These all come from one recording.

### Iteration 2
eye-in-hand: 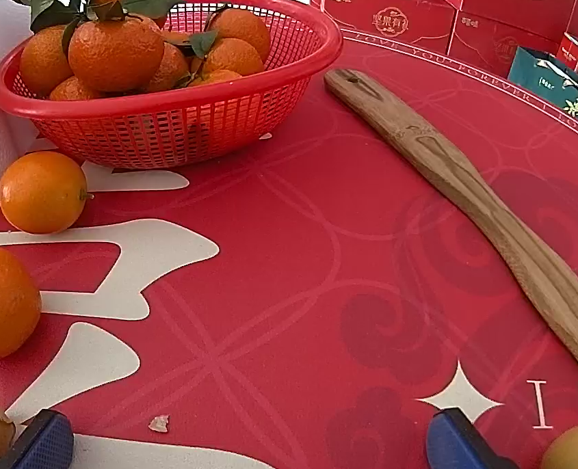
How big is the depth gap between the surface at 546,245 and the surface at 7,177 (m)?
0.025 m
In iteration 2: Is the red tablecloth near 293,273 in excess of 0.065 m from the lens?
yes

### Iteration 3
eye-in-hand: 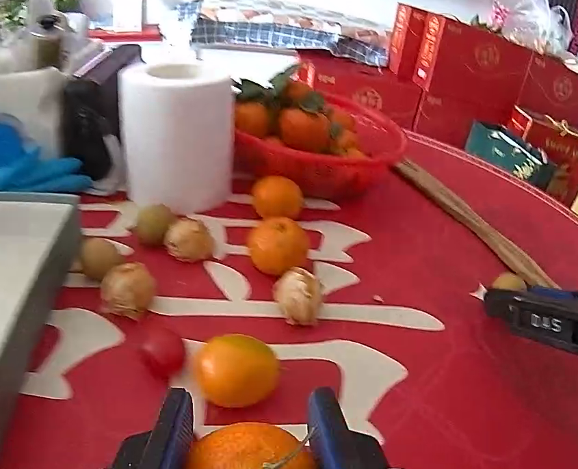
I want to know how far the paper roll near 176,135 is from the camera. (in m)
0.265 m
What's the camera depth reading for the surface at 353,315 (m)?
0.246 m

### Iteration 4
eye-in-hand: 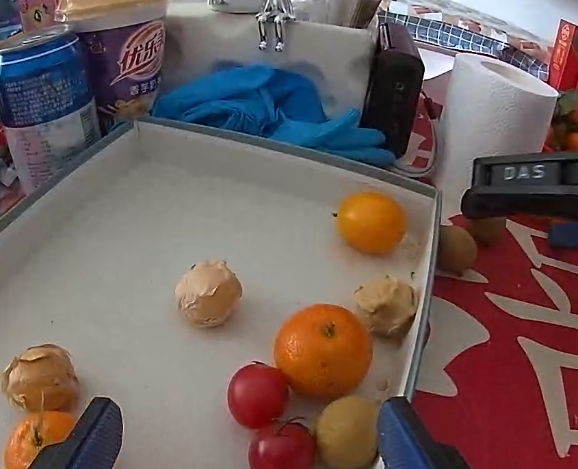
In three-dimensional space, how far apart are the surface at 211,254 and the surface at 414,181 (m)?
0.121 m

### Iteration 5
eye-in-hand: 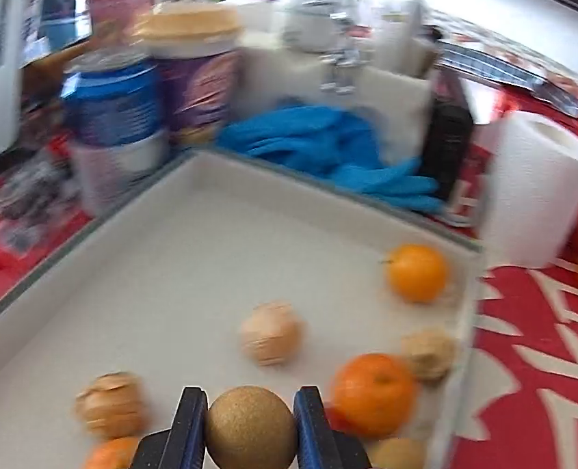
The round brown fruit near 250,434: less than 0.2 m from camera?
yes
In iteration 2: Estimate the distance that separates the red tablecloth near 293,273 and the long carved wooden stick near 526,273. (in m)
0.092 m
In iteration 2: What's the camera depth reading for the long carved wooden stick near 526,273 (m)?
0.146 m
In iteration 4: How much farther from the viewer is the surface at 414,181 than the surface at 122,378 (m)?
0.074 m
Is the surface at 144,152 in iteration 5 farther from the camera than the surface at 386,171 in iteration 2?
yes
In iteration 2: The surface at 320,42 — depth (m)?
0.186 m
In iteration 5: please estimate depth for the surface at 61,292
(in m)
0.203 m
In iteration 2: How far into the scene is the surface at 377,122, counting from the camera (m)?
0.209 m
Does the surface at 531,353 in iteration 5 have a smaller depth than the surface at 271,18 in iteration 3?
yes
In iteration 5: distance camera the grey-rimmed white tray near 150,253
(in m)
0.249 m
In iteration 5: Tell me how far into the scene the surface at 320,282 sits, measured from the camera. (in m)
0.247 m
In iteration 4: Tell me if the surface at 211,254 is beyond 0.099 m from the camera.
yes
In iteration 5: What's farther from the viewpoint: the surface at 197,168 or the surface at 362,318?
the surface at 197,168
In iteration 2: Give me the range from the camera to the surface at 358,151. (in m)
0.201 m
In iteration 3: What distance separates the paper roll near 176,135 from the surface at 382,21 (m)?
1.850 m
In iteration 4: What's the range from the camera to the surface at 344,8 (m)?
0.270 m
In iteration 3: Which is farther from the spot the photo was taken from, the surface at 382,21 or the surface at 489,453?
the surface at 382,21
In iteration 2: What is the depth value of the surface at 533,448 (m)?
0.105 m
